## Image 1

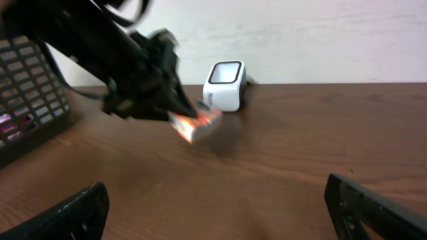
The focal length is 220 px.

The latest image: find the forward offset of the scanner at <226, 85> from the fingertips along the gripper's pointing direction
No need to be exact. Looks like 396 mm.
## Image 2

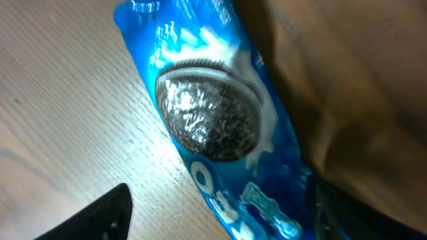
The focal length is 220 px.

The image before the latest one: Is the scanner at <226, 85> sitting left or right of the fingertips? Right, that's it.
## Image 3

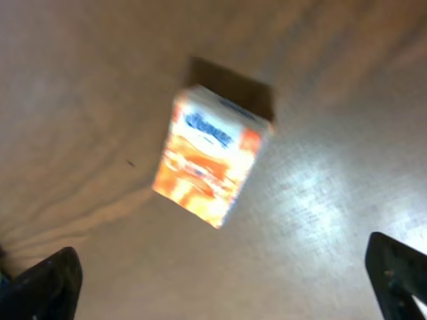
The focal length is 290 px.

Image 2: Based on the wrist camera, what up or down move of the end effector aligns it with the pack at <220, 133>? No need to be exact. Approximately 30 mm up.
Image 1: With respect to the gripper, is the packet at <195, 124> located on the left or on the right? Easy: left.
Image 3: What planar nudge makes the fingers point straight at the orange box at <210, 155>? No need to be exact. The offset is 3 mm to the left and 4 mm up.
